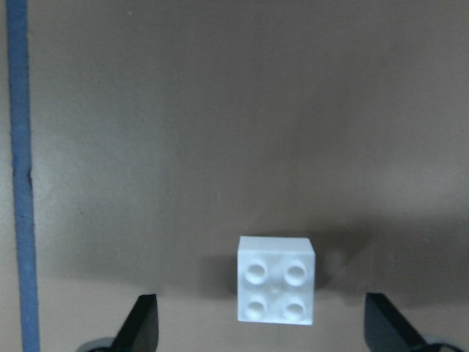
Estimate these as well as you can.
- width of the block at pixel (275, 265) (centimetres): 3.1
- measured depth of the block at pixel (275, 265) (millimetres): 141
